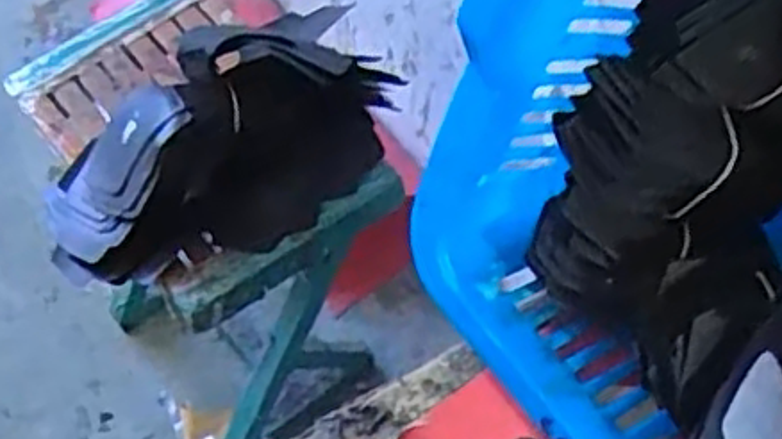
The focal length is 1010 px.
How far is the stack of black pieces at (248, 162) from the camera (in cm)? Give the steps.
Endpoints: (55, 183), (392, 103)
Physical size ≈ 30.9 cm
Apparent size = √((392 − 55)² + (183 − 103)²) = 346 px
Depth = focal length × physical size / apparent size = 1010 × 30.9 / 346 = 90.2 cm
